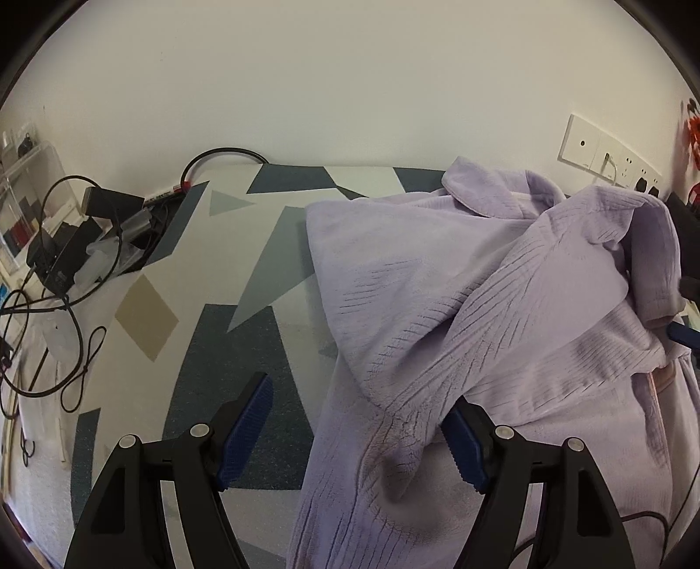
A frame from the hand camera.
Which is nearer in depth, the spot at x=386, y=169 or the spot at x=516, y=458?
The spot at x=516, y=458

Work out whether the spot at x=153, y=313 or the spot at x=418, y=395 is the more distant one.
The spot at x=153, y=313

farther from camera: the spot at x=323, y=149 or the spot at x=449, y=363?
The spot at x=323, y=149

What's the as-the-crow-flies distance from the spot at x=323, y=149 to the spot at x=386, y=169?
3.5 inches

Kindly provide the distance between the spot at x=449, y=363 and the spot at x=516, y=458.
1.8 inches

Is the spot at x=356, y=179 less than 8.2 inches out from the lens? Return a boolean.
False

